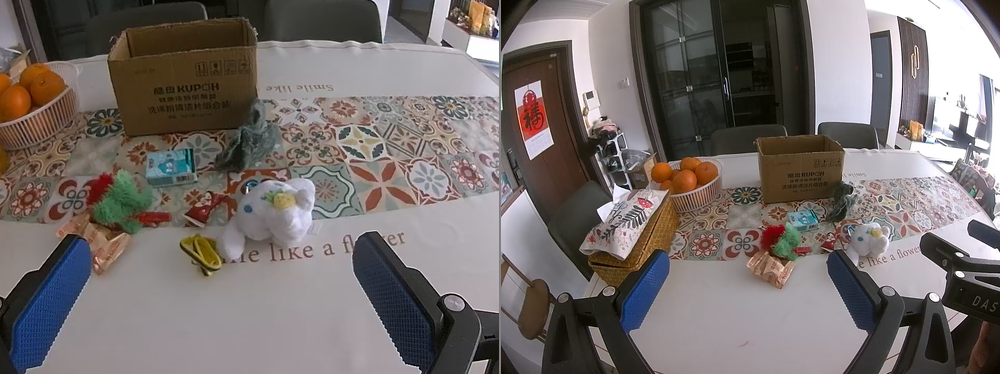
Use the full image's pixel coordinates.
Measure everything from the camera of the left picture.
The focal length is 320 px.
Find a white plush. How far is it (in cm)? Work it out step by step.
Pixel: (276, 214)
Edge pixels: (221, 227), (314, 205)
Size in the image = sqrt((314 - 221)^2 + (227 - 205)^2) = 96 px
Real size ≈ 11.2 cm
Distance from the camera = focal length * real size / size in the image = 320 * 11.2 / 96 = 37.3 cm
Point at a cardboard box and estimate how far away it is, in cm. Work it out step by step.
Pixel: (185, 90)
Edge pixels: (111, 82), (257, 71)
Size in the image = sqrt((257 - 111)^2 + (82 - 71)^2) = 146 px
Real size ≈ 22.8 cm
Distance from the camera = focal length * real size / size in the image = 320 * 22.8 / 146 = 50.0 cm
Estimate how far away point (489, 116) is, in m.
0.536
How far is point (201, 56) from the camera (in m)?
0.456
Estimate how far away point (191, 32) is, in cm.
57.6
